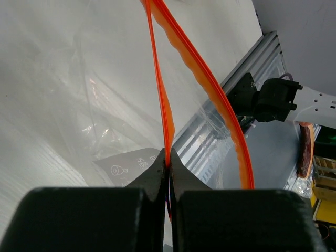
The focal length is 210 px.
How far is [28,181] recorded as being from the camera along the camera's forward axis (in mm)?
276

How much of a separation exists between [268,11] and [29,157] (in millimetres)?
711

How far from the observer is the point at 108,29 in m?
0.325

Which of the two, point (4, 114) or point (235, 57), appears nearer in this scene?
point (4, 114)

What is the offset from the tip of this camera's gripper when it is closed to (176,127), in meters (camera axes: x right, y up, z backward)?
(0.015, 0.018, -0.282)

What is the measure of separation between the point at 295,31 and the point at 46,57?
0.673 meters

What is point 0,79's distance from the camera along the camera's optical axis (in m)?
0.249

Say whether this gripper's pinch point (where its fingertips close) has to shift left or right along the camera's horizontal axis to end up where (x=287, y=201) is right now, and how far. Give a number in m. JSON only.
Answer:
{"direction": "right", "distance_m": 0.021}

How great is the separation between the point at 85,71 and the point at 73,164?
142mm

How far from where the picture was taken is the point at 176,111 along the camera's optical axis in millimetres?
428

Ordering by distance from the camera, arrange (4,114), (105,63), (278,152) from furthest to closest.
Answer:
(278,152), (105,63), (4,114)

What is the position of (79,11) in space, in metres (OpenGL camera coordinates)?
(-0.132, 0.169, -0.297)

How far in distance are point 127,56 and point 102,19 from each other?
0.215 feet

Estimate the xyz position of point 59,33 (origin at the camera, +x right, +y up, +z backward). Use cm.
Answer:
(-15.4, 13.3, -28.4)

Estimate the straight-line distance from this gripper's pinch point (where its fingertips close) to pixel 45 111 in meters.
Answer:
0.219

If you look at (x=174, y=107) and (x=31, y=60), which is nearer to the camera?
(x=31, y=60)

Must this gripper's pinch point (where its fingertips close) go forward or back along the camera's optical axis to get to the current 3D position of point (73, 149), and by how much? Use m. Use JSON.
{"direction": "forward", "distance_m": 0.159}

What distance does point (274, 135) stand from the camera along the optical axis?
700 mm

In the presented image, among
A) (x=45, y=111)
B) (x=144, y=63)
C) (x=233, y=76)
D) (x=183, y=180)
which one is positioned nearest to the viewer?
(x=183, y=180)

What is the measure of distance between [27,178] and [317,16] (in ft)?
2.486

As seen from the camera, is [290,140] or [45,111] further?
[290,140]

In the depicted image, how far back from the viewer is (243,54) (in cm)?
55.8

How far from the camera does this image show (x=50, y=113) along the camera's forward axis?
0.285 metres

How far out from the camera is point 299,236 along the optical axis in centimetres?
3.0

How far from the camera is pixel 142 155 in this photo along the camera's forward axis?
38.5 cm

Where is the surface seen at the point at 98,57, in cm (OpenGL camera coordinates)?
(-11.2, 11.0, -31.9)

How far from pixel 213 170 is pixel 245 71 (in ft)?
0.931
